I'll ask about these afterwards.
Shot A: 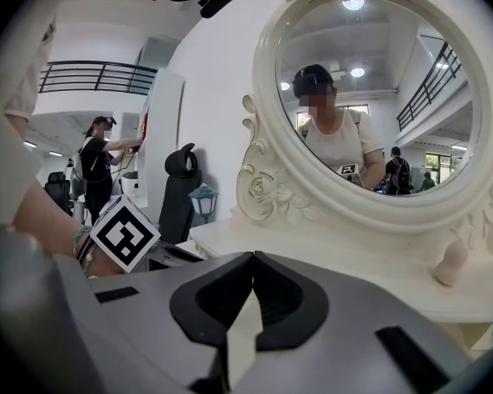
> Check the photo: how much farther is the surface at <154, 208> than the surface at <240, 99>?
0.481 m
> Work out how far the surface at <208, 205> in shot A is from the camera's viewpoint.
0.350 m
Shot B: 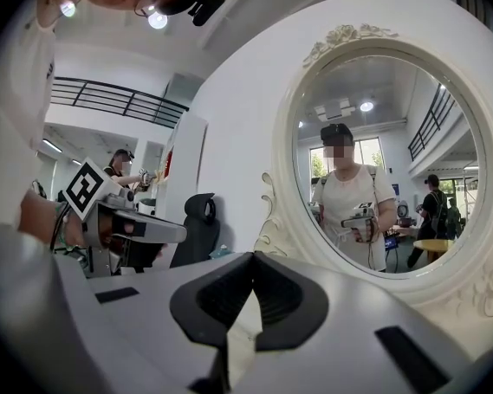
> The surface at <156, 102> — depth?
2.703 m
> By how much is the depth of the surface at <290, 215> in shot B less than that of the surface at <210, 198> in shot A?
0.060 m
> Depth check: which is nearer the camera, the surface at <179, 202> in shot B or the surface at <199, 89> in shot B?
The surface at <179, 202> in shot B
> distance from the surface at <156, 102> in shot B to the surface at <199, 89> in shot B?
1.354 m
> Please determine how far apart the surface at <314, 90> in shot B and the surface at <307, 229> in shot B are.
0.393 m
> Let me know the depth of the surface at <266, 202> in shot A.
0.276 m
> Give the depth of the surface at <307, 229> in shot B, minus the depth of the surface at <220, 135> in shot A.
-0.288 m
